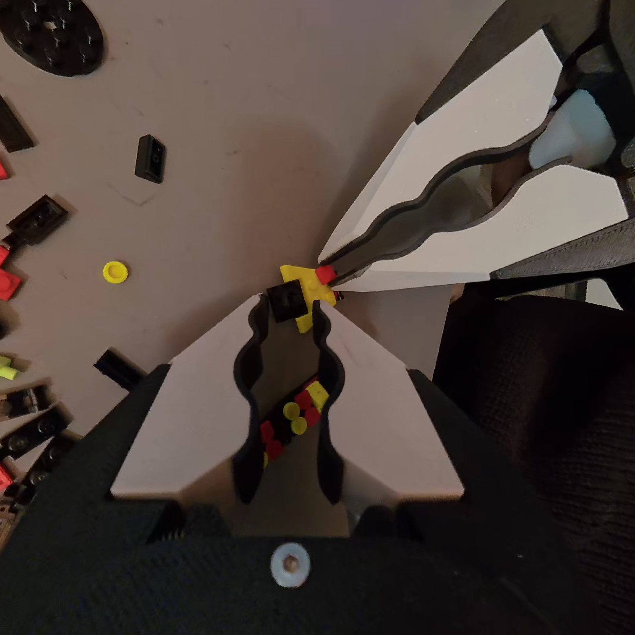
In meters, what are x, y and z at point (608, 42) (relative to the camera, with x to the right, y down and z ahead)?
(0.082, -0.078, 0.107)

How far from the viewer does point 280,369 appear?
0.526ft

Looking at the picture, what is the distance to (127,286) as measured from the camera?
0.405ft

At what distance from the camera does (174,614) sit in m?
0.04

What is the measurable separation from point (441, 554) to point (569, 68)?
0.481 ft

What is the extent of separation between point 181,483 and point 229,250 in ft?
0.36

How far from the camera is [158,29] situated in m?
0.14

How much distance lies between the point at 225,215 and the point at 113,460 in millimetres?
114

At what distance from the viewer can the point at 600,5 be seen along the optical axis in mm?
107

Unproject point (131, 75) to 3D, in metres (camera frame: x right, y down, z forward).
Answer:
(-0.074, -0.094, 0.133)

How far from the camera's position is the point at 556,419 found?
20.5 centimetres

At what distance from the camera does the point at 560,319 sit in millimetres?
255

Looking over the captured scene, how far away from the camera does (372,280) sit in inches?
5.77

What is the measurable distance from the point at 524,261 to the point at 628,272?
0.29 m

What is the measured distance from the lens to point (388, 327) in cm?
21.2

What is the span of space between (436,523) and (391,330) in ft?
0.52

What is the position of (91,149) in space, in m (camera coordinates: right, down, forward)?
(-0.083, -0.061, 0.121)

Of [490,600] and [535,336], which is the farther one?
[535,336]

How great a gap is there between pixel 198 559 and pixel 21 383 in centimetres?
9.5
